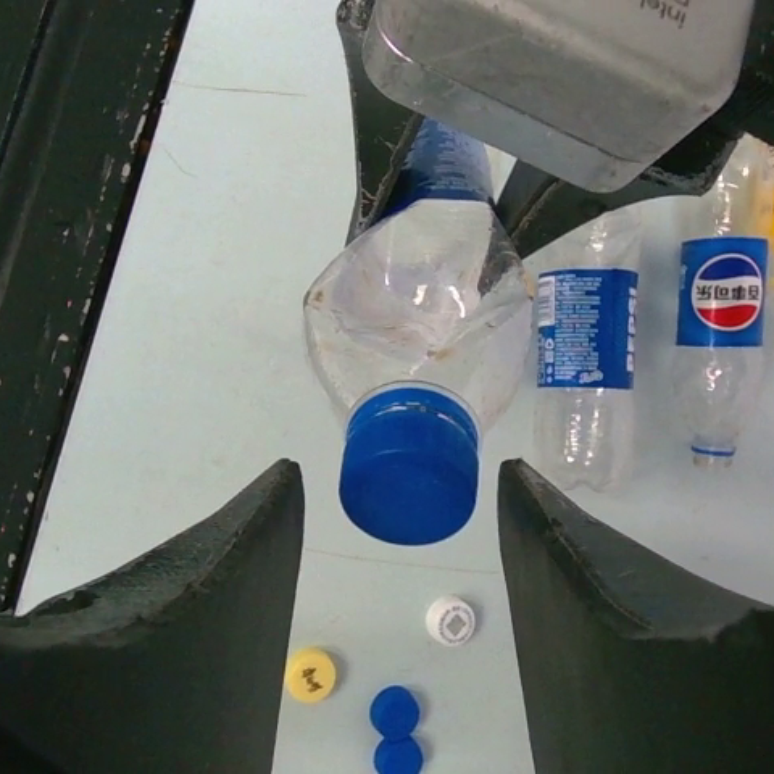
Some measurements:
To move the view from the white cap at <452, 620> over to the blue-labelled bottle at <587, 345>, should the frame pan right or left? Format: JSON
Answer: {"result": "right"}
Suppose each object is pasted where the other one was. Is the yellow cap at <310, 671> now to the left or right of the blue-labelled bottle at <587, 345>? Format: JSON
Answer: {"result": "right"}
In the OpenGL convention, where the camera looks down the negative z axis, which object has the more negative z value, the blue cap at <408, 468> or the Pepsi bottle at <726, 323>? Format: JSON
Answer: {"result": "the Pepsi bottle"}
If the robot clears objects from right to left in the image, which does it pick first, the yellow cap at <310, 671> or the Pepsi bottle at <726, 323>? Format: JSON
Answer: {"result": "the Pepsi bottle"}
